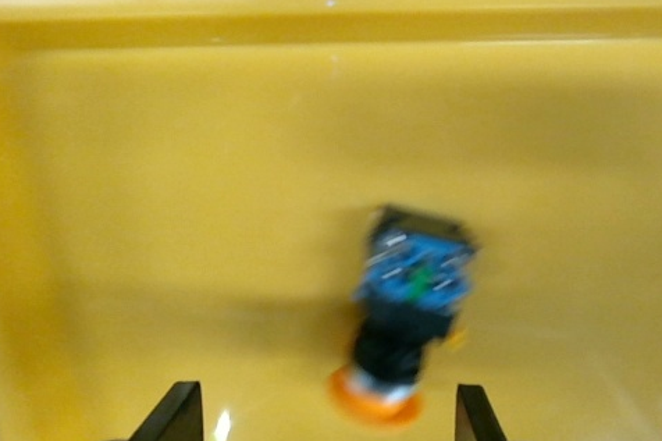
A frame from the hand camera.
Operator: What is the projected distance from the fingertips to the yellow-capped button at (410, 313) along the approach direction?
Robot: about 2.7 cm
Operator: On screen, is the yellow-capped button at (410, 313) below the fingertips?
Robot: no
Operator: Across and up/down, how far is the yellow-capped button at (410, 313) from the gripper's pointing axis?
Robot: 2.6 cm right, 2.1 cm up
